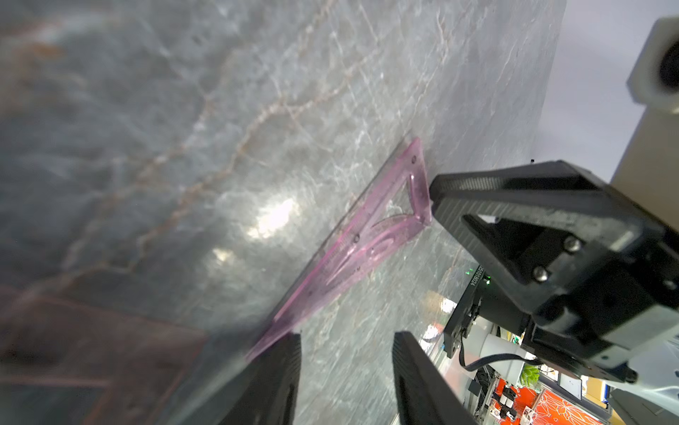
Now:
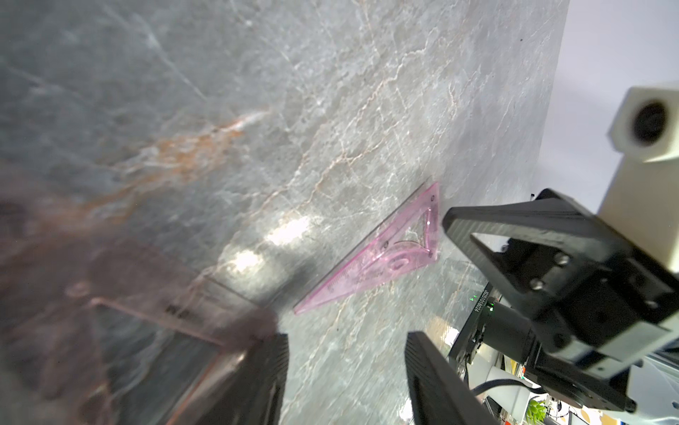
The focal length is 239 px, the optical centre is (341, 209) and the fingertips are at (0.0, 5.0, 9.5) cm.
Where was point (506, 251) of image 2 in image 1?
[506, 233]
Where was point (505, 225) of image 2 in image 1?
[503, 204]
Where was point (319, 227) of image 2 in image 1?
[255, 207]
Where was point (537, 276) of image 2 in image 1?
[541, 264]
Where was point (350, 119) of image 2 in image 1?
[286, 46]
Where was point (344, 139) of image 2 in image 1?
[280, 76]
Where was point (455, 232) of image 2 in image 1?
[444, 213]
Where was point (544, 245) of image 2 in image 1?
[550, 228]
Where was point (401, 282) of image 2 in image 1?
[385, 265]
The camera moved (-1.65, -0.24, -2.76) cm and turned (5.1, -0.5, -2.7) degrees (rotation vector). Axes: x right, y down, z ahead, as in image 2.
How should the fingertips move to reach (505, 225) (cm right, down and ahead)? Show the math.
Same point in image 1: (503, 204)
Lens distortion: small
Corrected for the turn = (503, 204) rotated by (-5.1, 0.5, 2.7) degrees = (506, 233)
Parallax in y = 233 - 225 = 8 px, too small to triangulate
Depth ≈ 12.9 cm
Right of the camera = (x - centre x) * depth / focal length = (505 - 341) * 12.9 / 239 = 8.9 cm
Down from the camera = (y - centre y) * depth / focal length = (225 - 209) * 12.9 / 239 = 0.9 cm
Offset = (right, down, depth) - fingertips = (8.9, 0.9, 12.9) - (0.0, 5.0, 9.5) = (8.9, -4.1, 3.4) cm
Between the fingers? no
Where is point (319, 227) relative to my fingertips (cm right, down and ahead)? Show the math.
Same point in image 1: (255, 207)
Lens distortion: small
Corrected for the turn = (255, 207) rotated by (-5.1, 0.5, 2.7) degrees = (257, 224)
Parallax in x = 257 - 319 = -62 px
Pixels from centre = 257 - 341 = -84 px
Depth = (focal length * move right - pixels from centre * move ahead) / parallax = (239 * (-1.65) - (-84) * (-2.76)) / (-62) = (-394.35 - 231.84) / (-62) = -626.19 / (-62) = 10.1 cm
Right of the camera = (x - centre x) * depth / focal length = (319 - 341) * 10.1 / 239 = -0.9 cm
Down from the camera = (y - centre y) * depth / focal length = (227 - 209) * 10.1 / 239 = 0.8 cm
Offset = (right, down, depth) - fingertips = (-0.9, 0.8, 10.1) - (0.0, 5.0, 9.5) = (-0.9, -4.2, 0.6) cm
Between the fingers? no
